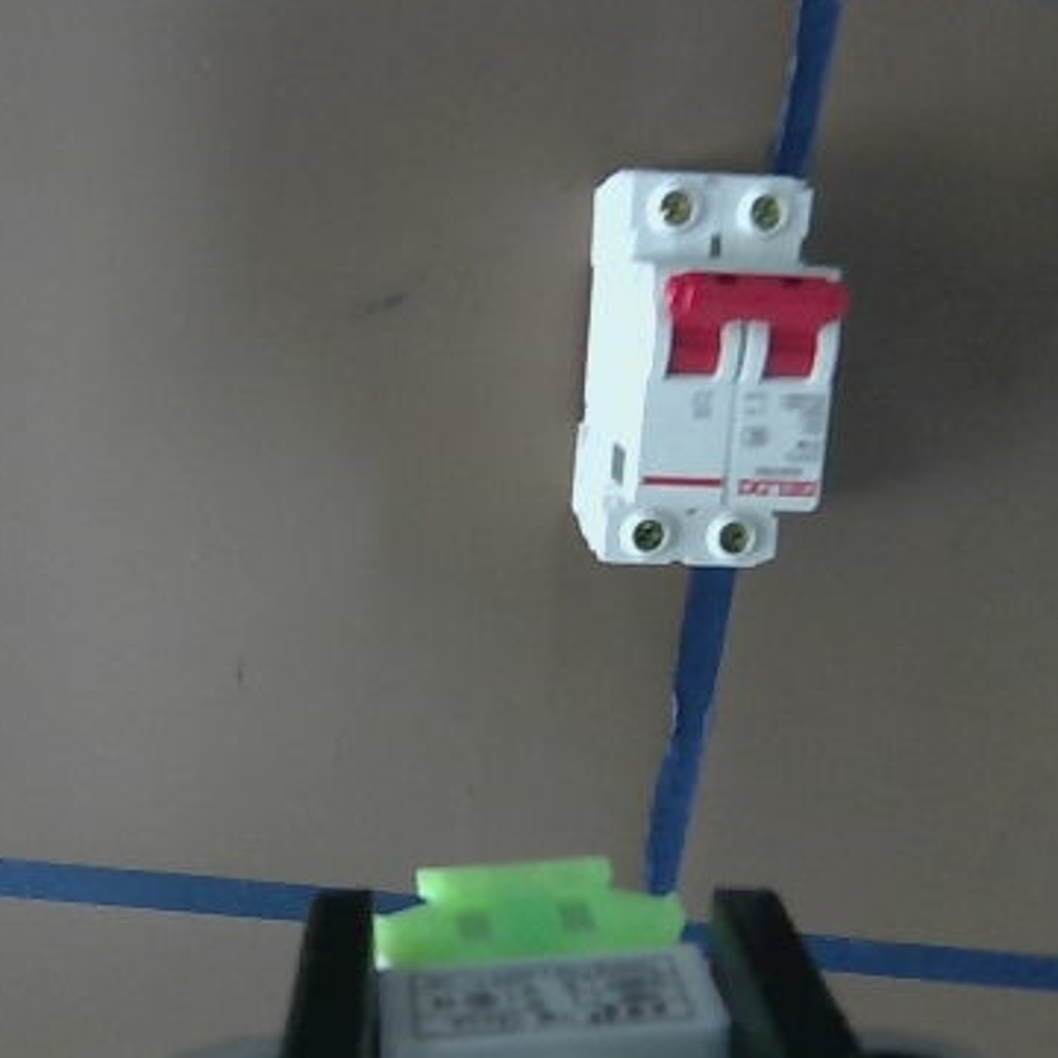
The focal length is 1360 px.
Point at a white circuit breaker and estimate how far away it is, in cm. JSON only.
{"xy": [709, 315], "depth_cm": 23.5}
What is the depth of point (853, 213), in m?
0.30
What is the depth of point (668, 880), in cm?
33.4
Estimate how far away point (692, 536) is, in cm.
27.1
